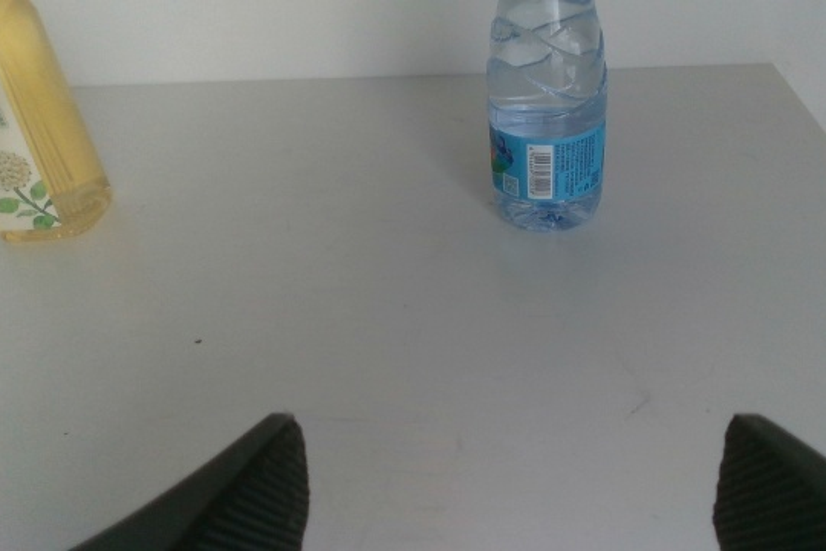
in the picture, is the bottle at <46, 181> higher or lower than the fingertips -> higher
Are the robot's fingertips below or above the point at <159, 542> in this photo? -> above
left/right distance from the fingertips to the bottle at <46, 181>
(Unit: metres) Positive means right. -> -0.261
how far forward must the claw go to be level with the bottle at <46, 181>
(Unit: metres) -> 0.300
